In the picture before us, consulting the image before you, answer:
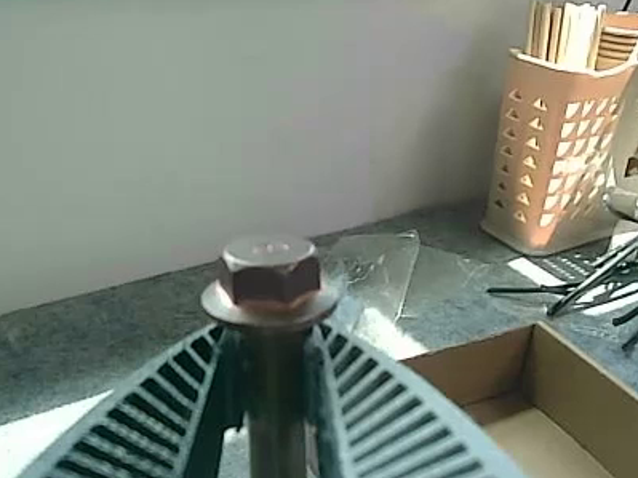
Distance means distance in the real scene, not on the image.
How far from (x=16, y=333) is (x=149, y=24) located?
22.2 cm

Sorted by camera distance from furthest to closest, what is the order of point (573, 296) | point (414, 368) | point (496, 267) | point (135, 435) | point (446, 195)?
point (446, 195) > point (496, 267) > point (573, 296) > point (414, 368) > point (135, 435)

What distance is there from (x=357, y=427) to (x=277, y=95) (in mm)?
471

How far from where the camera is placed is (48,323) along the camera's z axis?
485 millimetres

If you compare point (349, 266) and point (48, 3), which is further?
point (349, 266)

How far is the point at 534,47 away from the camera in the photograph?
2.007 ft

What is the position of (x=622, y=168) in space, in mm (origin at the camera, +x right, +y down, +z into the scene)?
(266, -62, 641)

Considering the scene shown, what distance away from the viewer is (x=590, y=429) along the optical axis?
0.405 m

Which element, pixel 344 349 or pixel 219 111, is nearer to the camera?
pixel 344 349

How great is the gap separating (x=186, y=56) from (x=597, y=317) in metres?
0.349

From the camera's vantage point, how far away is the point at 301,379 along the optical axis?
11.5cm

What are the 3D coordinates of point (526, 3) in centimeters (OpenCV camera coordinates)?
(18.6, -21.0, 64.7)

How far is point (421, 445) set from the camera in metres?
0.089

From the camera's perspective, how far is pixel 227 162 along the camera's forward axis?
1.783ft

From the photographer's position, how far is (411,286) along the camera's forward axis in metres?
0.524

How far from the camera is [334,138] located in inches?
23.30

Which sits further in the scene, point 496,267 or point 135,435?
point 496,267

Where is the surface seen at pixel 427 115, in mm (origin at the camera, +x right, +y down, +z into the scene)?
(96, -109, 639)

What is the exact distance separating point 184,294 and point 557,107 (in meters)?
0.319

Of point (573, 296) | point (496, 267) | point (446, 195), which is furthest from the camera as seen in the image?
point (446, 195)

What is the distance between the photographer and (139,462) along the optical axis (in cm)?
8.6

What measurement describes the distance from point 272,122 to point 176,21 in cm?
11.1

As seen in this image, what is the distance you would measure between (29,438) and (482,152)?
1.583ft
